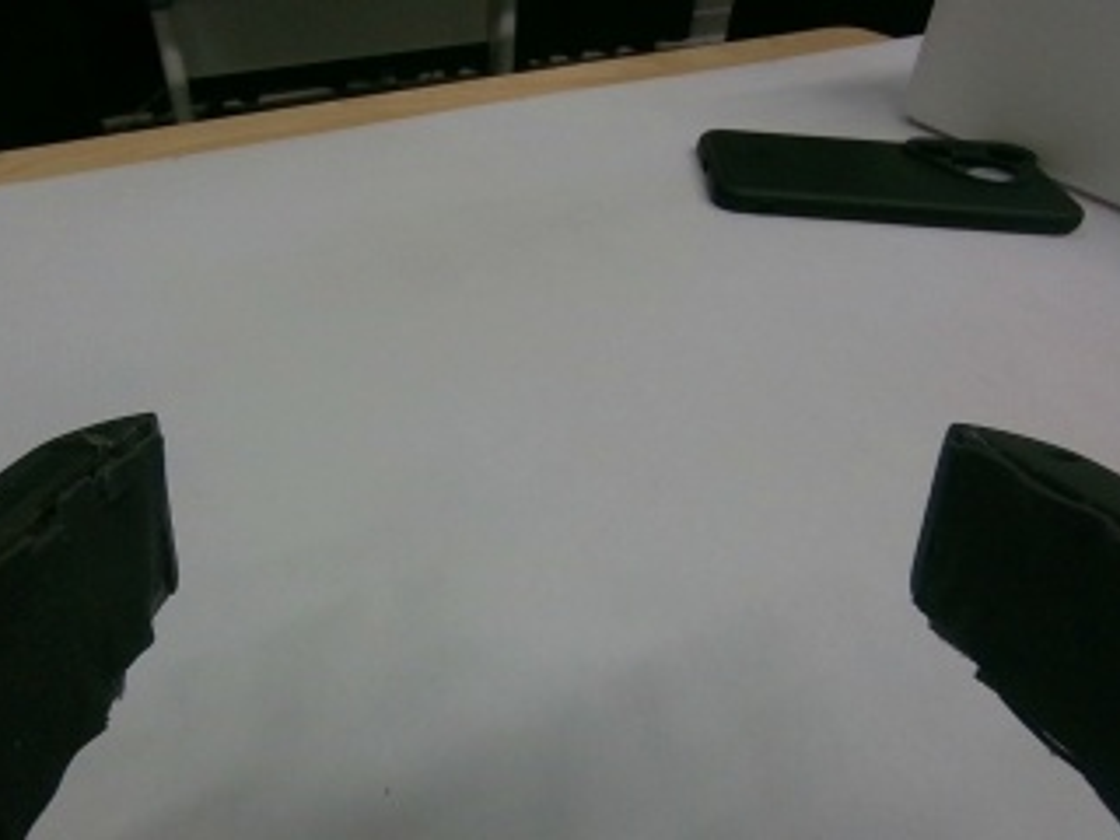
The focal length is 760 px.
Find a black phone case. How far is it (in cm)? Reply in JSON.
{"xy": [918, 183], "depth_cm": 35.1}
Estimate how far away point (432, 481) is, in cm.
21.5
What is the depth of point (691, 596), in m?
0.188
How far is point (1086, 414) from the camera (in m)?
0.245
